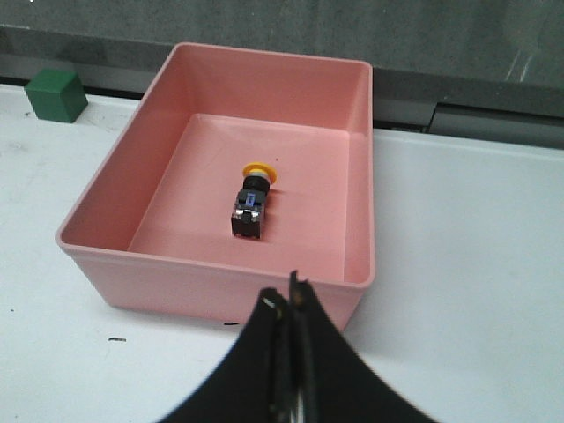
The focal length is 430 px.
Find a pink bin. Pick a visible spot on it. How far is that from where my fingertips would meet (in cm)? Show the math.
Where the fingertips would meet: at (290, 320), depth ≈ 11.7 cm
Pink bin: at (145, 231), depth ≈ 45.4 cm
Ahead = object depth - fingertip depth = 45.4 - 11.7 = 33.7 cm
Right of the fingertips ≈ -14.2 cm
Down from the fingertips ≈ 0.0 cm
Distance = √(ahead² + right² + down²) = √(33.7² + (-14.2)² + 0.0²) = 36.6 cm
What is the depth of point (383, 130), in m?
0.593
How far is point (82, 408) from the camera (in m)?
0.342
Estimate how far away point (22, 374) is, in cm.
35.7
